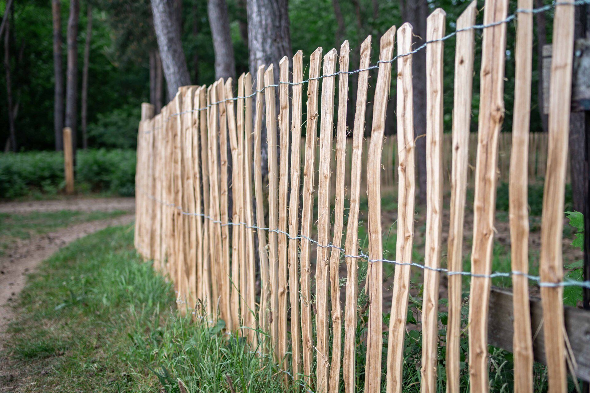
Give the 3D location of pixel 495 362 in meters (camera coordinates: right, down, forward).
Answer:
(0.83, 0.68, 1.85)

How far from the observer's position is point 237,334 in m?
2.64

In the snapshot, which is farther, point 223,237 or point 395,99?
point 395,99

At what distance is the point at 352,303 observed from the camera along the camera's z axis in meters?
2.01

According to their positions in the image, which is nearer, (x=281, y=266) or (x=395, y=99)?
(x=281, y=266)

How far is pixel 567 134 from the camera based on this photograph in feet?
4.07

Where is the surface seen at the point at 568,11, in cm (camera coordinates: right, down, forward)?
(74, -51, 122)

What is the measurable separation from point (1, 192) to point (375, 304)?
13.0 m

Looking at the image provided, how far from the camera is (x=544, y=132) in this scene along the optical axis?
537 inches

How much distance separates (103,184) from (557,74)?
14.4 m

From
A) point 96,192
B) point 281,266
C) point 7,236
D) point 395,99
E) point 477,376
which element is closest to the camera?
point 477,376

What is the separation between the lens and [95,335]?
11.4 feet

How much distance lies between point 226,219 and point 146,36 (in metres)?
16.1

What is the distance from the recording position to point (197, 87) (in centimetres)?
372

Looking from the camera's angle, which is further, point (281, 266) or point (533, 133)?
point (533, 133)

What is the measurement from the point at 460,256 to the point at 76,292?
12.9 feet

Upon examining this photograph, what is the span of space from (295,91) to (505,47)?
104 cm

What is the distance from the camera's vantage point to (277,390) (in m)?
2.26

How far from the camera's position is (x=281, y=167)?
244 cm

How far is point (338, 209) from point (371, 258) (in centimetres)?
26

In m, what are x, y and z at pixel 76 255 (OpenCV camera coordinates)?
(-2.87, 0.77, 5.91)

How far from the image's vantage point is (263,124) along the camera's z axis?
3.94 m

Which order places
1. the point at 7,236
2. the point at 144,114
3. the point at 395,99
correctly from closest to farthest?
1. the point at 144,114
2. the point at 7,236
3. the point at 395,99
